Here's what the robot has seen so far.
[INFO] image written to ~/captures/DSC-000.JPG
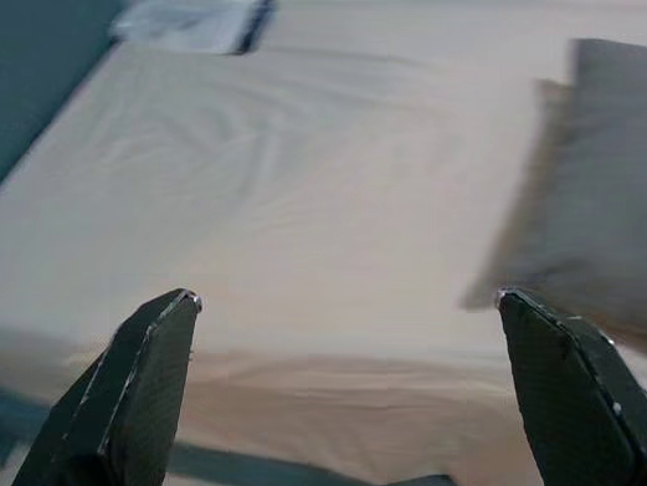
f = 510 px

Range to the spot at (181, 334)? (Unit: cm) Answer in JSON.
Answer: {"estimate_cm": 9.9}
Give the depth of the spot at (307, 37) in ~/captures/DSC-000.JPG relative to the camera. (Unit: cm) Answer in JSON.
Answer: {"estimate_cm": 94.0}
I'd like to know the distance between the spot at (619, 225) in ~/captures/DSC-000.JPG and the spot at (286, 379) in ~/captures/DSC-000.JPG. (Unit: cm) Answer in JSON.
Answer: {"estimate_cm": 33.4}
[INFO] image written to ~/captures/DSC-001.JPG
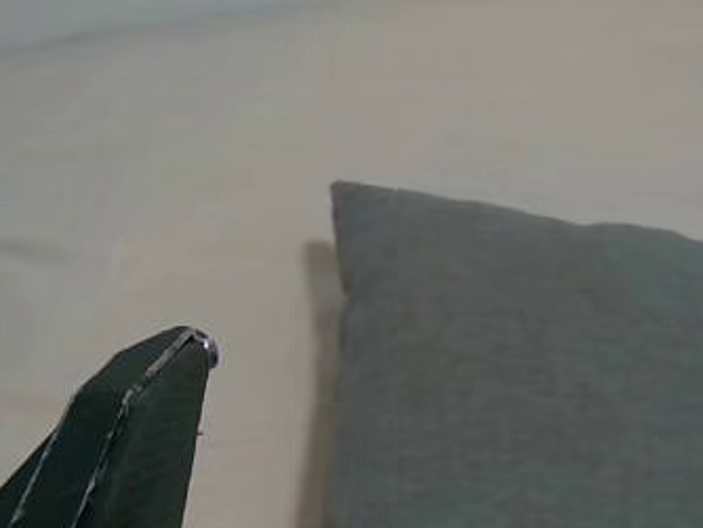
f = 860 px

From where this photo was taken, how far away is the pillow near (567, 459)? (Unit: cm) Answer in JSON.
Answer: {"estimate_cm": 34.6}
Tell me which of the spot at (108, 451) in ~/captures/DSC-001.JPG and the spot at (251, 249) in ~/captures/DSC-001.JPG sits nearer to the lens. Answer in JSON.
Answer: {"estimate": "spot at (108, 451) in ~/captures/DSC-001.JPG"}
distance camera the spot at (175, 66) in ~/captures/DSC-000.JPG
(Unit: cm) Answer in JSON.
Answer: {"estimate_cm": 91.4}
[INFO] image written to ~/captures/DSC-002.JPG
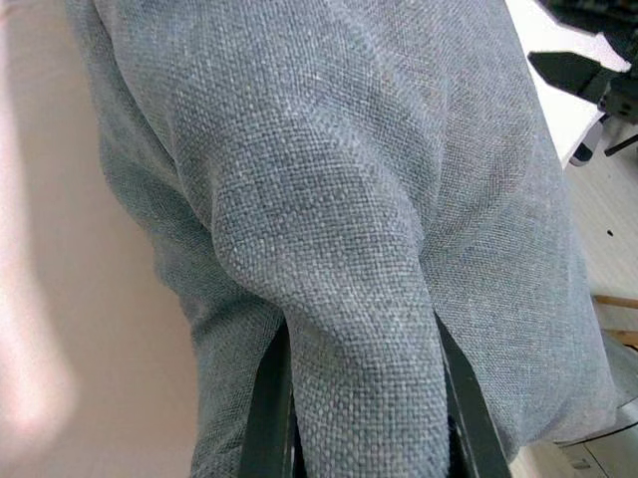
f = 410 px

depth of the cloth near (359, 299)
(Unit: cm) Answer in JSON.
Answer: {"estimate_cm": 6.2}
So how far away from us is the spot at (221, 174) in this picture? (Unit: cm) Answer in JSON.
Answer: {"estimate_cm": 6.8}
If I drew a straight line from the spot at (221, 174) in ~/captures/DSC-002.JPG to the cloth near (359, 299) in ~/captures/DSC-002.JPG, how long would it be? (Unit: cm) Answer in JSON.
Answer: {"estimate_cm": 3.0}
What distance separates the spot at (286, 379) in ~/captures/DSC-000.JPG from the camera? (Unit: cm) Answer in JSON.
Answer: {"estimate_cm": 49.4}
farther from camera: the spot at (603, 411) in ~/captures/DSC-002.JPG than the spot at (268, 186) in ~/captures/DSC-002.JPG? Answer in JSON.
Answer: {"estimate": true}
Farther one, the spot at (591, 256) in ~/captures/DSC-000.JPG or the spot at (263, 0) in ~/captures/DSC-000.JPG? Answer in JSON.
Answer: {"estimate": "spot at (263, 0) in ~/captures/DSC-000.JPG"}
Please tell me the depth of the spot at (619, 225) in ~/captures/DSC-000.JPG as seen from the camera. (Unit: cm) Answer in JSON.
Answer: {"estimate_cm": 45.1}
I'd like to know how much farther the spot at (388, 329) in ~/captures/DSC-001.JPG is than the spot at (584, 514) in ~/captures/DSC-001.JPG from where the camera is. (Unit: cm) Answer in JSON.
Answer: {"estimate_cm": 7.9}
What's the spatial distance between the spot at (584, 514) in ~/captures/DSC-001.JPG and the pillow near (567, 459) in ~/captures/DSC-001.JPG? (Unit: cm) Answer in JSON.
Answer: {"estimate_cm": 2.4}
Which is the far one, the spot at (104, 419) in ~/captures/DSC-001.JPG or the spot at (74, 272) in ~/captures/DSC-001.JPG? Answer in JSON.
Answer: {"estimate": "spot at (74, 272) in ~/captures/DSC-001.JPG"}
